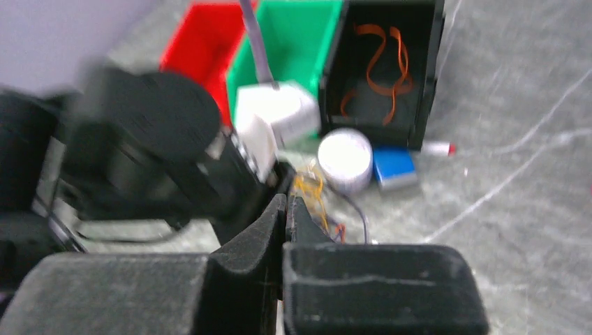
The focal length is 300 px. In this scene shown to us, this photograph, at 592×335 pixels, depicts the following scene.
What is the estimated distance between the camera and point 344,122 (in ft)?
1.15

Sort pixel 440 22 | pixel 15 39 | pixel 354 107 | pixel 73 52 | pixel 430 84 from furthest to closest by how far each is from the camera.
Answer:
1. pixel 73 52
2. pixel 15 39
3. pixel 354 107
4. pixel 440 22
5. pixel 430 84

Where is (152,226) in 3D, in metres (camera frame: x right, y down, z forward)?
(-0.205, 0.083, 0.414)

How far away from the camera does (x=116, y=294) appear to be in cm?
3.0

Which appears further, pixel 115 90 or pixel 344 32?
pixel 344 32

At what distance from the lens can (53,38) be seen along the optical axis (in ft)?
1.76

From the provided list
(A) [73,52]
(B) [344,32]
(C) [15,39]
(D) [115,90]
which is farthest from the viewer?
(A) [73,52]

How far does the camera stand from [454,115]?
1.215 ft

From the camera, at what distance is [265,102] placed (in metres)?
0.23

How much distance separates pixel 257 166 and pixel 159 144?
9.9 centimetres

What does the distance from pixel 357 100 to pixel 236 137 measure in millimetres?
224

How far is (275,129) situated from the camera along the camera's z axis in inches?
8.84

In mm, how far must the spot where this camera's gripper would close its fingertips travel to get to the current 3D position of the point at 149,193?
87

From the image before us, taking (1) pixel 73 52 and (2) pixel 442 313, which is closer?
(2) pixel 442 313

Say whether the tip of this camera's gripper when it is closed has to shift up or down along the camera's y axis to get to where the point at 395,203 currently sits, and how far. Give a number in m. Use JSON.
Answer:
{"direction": "down", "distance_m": 0.024}

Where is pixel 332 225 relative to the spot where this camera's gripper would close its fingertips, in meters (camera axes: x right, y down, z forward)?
(0.042, 0.050, 0.203)

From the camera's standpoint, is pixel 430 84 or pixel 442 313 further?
pixel 430 84

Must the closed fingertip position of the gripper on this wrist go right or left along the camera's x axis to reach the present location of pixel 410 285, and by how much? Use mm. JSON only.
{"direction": "right", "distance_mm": 17}

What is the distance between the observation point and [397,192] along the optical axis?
1.146ft

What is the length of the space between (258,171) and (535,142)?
0.31 metres

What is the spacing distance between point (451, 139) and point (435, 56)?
0.10 metres

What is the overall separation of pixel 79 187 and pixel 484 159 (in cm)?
37.5

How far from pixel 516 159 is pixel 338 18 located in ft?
0.87

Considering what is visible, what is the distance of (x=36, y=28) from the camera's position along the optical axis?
20.19 inches

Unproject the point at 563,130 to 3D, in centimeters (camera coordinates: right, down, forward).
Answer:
(29.0, -3.9, 33.2)

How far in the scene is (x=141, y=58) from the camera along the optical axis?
57.2 cm

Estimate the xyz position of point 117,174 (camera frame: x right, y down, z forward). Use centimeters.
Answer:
(-9.9, 0.4, 16.2)
